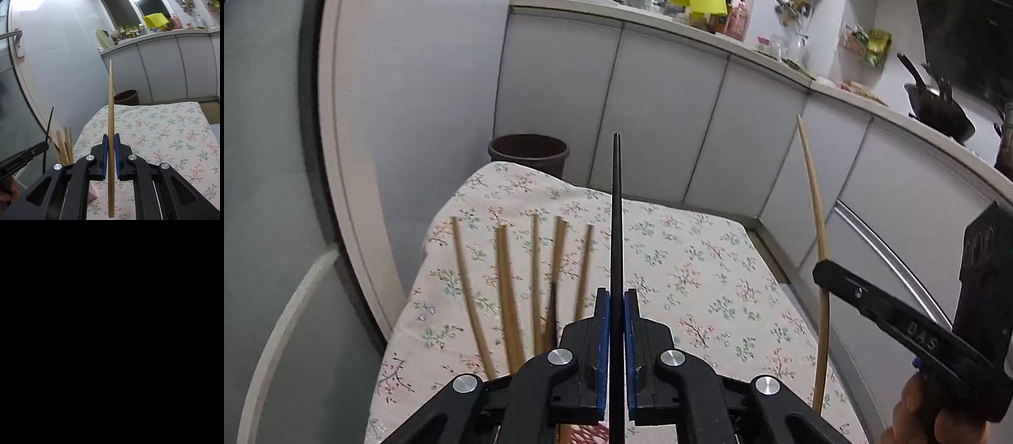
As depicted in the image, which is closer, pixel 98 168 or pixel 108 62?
pixel 98 168

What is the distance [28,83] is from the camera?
326 millimetres

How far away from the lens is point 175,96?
3.045ft

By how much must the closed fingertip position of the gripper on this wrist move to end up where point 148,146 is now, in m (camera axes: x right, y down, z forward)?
(0.136, 0.093, 0.220)

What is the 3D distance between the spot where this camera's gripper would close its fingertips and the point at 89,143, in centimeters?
38.7

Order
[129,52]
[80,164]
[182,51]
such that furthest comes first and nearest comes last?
[129,52]
[182,51]
[80,164]

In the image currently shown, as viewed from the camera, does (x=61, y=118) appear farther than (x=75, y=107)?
No

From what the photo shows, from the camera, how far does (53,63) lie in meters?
0.562

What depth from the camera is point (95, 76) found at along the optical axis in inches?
36.85

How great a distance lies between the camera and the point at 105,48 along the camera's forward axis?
1078 mm

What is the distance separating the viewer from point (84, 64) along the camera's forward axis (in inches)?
32.01

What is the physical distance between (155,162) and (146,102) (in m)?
0.916

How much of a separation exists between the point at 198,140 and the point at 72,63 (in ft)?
2.867

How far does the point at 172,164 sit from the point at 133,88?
37.36 inches

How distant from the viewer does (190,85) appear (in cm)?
79.4

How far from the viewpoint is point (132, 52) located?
891mm

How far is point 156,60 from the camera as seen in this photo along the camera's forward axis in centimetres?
83.9

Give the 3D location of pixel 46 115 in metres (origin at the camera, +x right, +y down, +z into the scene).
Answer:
(-0.278, 0.023, 0.394)

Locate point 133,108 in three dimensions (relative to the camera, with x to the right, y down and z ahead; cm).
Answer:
(14.3, -1.2, 61.6)

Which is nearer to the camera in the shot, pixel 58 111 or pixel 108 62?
pixel 58 111

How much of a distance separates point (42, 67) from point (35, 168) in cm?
54.4

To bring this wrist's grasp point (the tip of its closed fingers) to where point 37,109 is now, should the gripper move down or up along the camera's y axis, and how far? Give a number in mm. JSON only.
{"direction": "up", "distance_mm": 41}

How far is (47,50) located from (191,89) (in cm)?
128.7

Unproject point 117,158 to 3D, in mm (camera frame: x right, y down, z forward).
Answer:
(6, 40, 81)

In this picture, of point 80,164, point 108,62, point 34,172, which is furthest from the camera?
point 108,62

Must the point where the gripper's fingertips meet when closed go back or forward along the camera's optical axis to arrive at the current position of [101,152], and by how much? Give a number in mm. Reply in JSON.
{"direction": "back", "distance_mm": 41}

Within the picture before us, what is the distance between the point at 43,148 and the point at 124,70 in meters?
1.039
